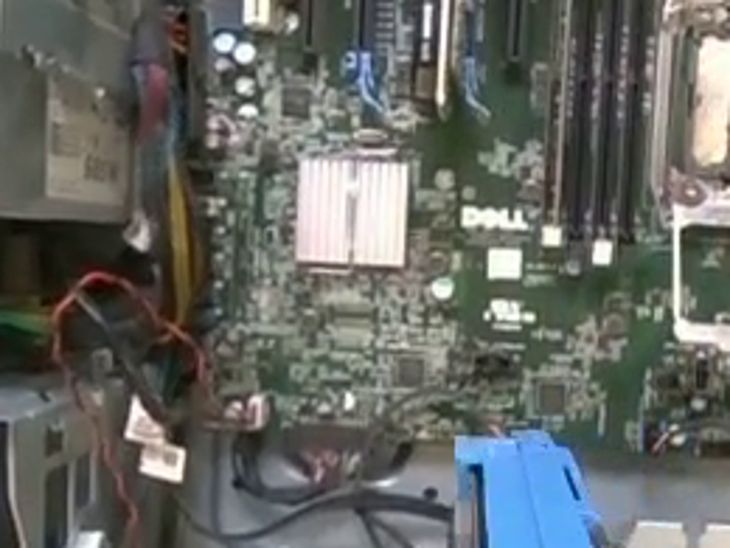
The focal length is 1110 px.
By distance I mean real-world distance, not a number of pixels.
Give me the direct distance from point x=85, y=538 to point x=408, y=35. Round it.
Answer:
23 centimeters
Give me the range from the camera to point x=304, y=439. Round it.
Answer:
46 centimeters
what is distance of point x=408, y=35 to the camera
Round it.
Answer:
45 centimeters
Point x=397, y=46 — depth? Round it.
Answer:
45 centimeters
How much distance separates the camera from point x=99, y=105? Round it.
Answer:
40 centimeters
